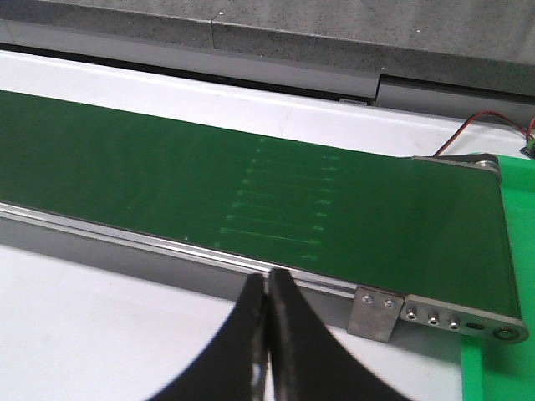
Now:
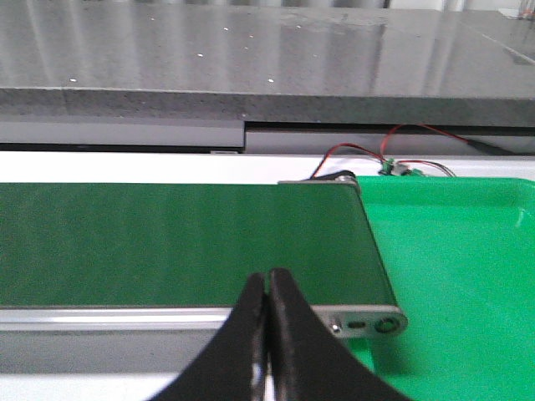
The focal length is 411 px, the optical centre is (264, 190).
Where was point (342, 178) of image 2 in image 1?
[483, 163]
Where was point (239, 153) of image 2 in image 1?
[368, 105]
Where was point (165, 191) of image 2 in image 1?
[300, 149]
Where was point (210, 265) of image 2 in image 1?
[337, 234]
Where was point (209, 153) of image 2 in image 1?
[338, 101]
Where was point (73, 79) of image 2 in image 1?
[221, 12]
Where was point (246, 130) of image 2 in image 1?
[380, 82]
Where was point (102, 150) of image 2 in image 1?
[237, 84]
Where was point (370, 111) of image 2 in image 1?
[529, 81]
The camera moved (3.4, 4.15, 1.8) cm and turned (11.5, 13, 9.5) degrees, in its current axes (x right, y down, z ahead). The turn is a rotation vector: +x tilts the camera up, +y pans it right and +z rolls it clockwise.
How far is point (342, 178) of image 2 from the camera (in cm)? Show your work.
In image 1: (483, 163)
Lens distortion: small
Corrected for the turn = (483, 163) rotated by (-11.5, -13, -9.5) degrees = (374, 219)
Disparity in y = 219 - 178 = 41 px
Pixels from centre = 219 - 190 = 29 px
Depth = (focal length · move down - pixels from centre · move ahead) / disparity = (411 · 4.15 - 29 · 1.8) / 41 = (1705.65 - 52.2) / 41 = 1653.45 / 41 = 40.3 cm
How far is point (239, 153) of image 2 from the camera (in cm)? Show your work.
In image 1: (368, 105)
Lens distortion: small
Corrected for the turn = (368, 105) rotated by (-11.5, -13, -9.5) degrees = (264, 182)
Disparity in y = 182 - 153 = 29 px
Pixels from centre = 182 - 190 = -8 px
Depth = (focal length · move down - pixels from centre · move ahead) / disparity = (411 · 4.15 - (-8) · 1.8) / 29 = (1705.65 - (-14.4)) / 29 = 1720.05 / 29 = 59.3 cm
